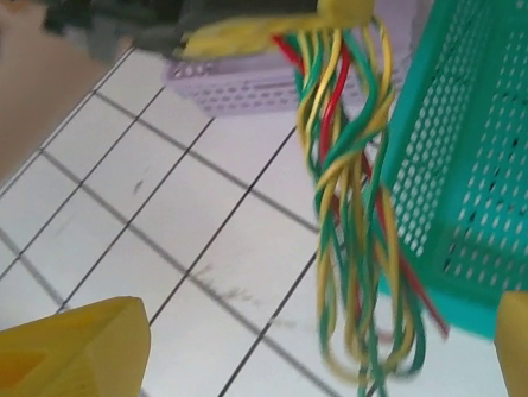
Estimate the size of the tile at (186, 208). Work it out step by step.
Real span ≈ 9.2 cm
Opposite edges: (160, 244), (215, 171)
Span in pixels = √((215 - 160)² + (244 - 171)²) = 91 px
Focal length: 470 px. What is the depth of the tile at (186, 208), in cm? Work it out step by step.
Distance = focal length · real span / span in pixels = 470 · 9.2 / 91 = 47.5 cm
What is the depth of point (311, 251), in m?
0.42
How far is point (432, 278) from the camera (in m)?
0.37
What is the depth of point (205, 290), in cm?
43.2
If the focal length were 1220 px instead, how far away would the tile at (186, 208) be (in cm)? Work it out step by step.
Distance = focal length · real span / span in pixels = 1220 · 9.2 / 91 = 123.3 cm
